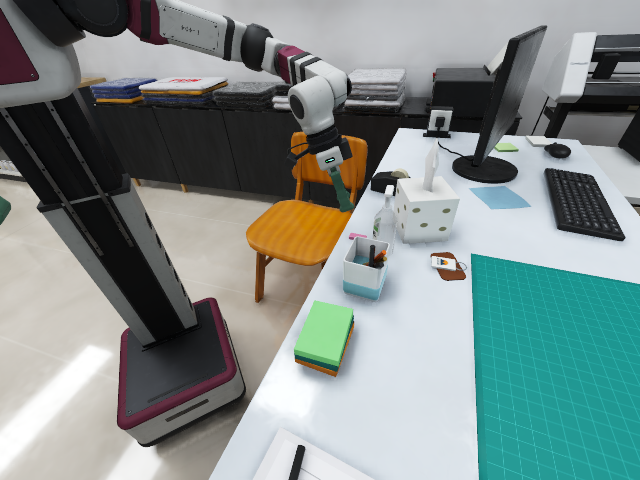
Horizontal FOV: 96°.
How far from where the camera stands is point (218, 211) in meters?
2.33

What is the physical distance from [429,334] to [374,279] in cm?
13.9

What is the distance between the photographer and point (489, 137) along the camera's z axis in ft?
2.55

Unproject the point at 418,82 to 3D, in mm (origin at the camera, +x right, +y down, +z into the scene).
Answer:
(639, -1022, 1872)

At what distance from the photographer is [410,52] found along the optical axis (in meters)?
1.79

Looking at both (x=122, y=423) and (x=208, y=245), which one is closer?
(x=122, y=423)

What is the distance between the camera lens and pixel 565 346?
493mm

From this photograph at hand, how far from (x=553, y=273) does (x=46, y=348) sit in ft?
6.73

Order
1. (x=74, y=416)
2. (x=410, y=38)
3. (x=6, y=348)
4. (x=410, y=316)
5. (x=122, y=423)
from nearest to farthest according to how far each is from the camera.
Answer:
(x=410, y=316) → (x=122, y=423) → (x=74, y=416) → (x=6, y=348) → (x=410, y=38)

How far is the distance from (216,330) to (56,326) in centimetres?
103.0

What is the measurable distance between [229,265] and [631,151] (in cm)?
196.9

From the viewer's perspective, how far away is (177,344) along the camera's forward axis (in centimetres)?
111.5

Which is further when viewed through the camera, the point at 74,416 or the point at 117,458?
the point at 74,416

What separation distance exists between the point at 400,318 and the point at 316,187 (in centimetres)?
165.8

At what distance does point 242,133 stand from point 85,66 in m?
1.82

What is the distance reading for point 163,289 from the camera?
100.6 centimetres

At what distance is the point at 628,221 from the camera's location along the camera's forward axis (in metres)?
0.76

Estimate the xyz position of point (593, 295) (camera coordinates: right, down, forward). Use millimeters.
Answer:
(544, 110, 574)

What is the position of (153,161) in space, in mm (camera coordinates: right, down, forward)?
(-1421, -670, 2463)

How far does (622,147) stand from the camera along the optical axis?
116.4cm

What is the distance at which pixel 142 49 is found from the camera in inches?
91.18

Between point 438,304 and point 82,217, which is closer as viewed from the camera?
point 438,304

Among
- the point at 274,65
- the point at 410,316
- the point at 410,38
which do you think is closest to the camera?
the point at 410,316
